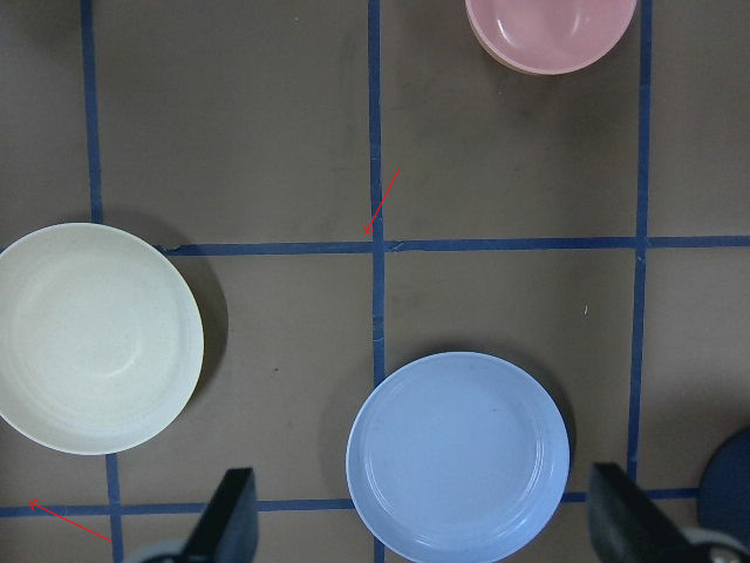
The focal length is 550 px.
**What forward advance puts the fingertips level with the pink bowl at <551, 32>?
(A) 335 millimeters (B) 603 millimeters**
A

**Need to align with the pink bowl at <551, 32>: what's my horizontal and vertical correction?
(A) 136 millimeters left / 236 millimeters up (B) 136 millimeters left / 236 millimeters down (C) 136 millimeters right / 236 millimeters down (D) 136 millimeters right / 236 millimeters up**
D

